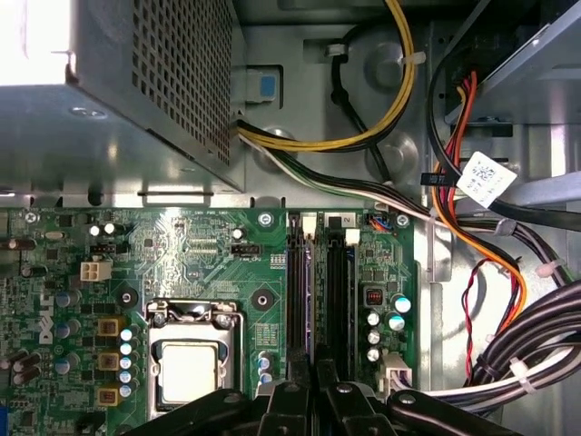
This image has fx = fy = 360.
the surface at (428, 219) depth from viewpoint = 6.9 in
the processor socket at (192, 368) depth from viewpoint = 7.4 in
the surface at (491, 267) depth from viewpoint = 8.0 in
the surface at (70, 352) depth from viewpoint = 7.7 in
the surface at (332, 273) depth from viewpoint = 7.1 in
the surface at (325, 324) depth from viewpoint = 7.2 in
